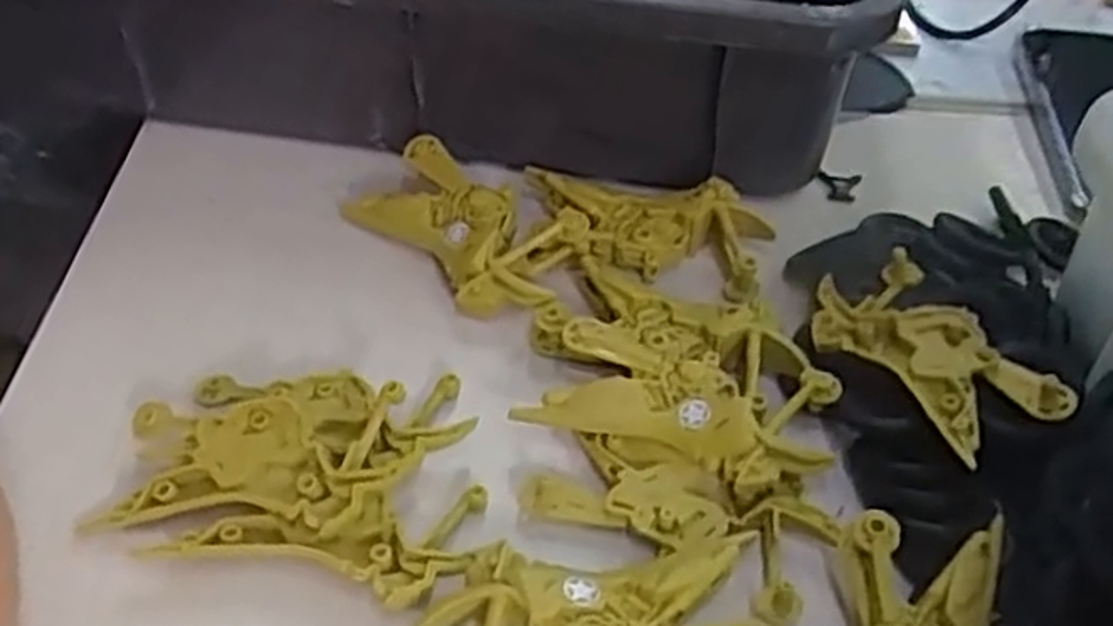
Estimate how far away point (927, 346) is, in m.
0.365
